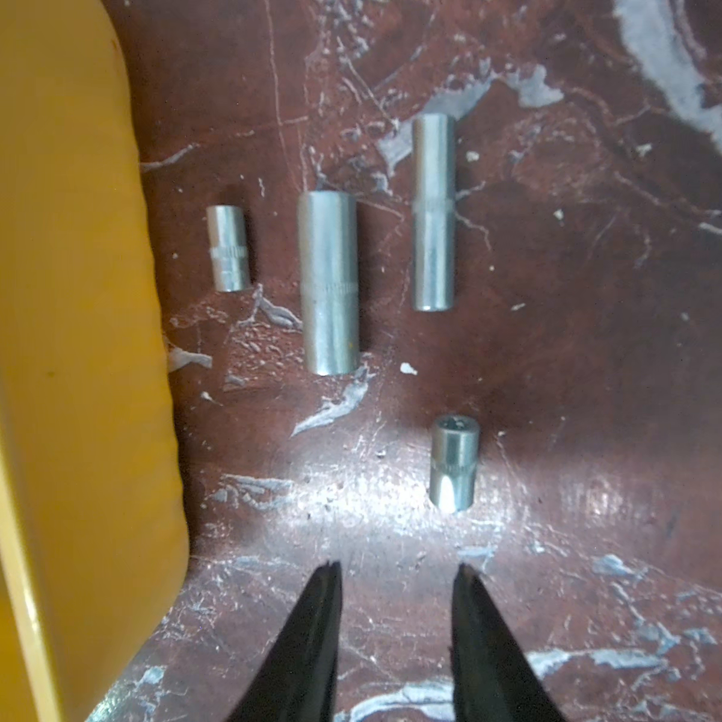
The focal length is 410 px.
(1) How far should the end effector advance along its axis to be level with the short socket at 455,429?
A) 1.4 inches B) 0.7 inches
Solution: A) 1.4 inches
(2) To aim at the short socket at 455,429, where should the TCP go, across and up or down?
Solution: 0.7 inches right; 0.7 inches up
